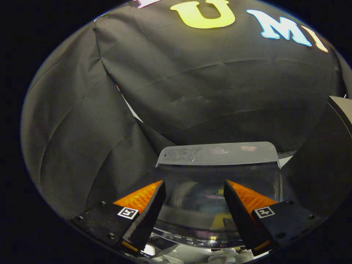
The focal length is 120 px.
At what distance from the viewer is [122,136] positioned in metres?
0.67

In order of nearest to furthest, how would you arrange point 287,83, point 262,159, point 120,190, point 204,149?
1. point 262,159
2. point 204,149
3. point 287,83
4. point 120,190

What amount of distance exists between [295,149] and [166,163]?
118.0 centimetres

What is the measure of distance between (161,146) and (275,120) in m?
0.84

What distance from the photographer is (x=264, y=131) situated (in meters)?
0.68

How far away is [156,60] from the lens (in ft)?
1.71

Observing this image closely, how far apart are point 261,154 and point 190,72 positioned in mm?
551

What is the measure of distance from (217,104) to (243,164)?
48.4 cm

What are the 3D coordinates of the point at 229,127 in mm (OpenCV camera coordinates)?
(350, -37, 732)

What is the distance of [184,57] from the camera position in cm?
50.5

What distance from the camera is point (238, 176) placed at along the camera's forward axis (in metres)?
0.25

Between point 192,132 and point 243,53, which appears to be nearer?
point 243,53

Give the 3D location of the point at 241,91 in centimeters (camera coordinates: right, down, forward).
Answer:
(34.8, -26.6, 55.5)

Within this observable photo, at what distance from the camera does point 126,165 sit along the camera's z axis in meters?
0.68

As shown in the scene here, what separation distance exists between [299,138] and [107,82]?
1469mm

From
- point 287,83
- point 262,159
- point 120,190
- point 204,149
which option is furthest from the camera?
point 120,190

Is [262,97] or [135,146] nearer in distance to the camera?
[262,97]

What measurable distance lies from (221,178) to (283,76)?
697 mm

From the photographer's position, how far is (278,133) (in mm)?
649

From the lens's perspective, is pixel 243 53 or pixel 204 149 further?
pixel 243 53

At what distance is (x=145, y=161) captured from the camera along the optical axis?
773 mm

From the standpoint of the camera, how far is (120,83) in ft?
1.90

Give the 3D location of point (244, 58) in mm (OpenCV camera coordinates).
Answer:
(324, -442, 428)
